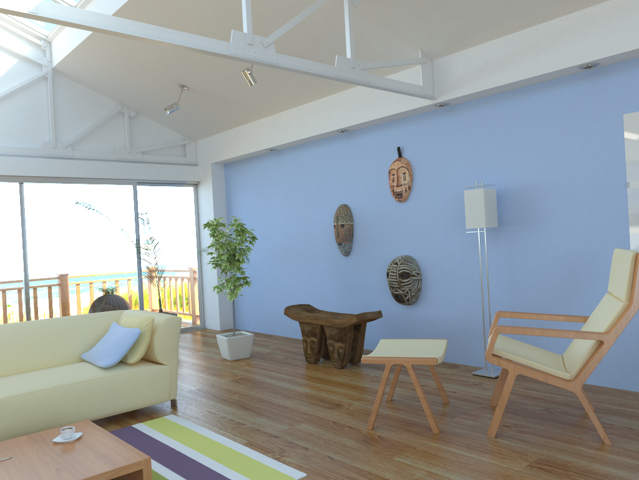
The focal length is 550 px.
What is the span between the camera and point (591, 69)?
3820mm

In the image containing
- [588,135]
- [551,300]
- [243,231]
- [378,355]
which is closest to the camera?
[378,355]

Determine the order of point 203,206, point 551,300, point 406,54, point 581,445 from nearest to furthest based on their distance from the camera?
point 581,445 < point 551,300 < point 406,54 < point 203,206

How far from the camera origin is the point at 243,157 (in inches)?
274

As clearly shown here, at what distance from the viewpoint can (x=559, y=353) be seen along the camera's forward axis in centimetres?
408

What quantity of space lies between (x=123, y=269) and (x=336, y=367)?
11.0ft

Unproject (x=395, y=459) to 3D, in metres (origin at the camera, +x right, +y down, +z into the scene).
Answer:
(0.39, 1.11, 2.81)

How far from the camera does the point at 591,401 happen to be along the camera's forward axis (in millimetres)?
3545

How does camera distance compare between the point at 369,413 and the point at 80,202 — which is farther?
the point at 80,202

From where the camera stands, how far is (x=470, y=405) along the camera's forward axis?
3592 mm

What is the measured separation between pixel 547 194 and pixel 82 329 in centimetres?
360

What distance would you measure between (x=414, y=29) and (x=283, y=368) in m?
3.02

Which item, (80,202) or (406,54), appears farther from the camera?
(80,202)

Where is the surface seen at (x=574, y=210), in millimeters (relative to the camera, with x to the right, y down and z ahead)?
(1822, -212, 3954)

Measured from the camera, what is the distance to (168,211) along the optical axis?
731 centimetres

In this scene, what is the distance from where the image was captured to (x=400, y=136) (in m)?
5.12

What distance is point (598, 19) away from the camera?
11.8 ft

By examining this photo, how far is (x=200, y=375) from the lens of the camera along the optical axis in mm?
4848

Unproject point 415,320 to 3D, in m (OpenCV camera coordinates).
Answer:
(0.88, 0.74, 5.08)

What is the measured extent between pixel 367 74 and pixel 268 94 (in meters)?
1.97

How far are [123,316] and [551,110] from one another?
3589 mm

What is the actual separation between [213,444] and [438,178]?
290 cm
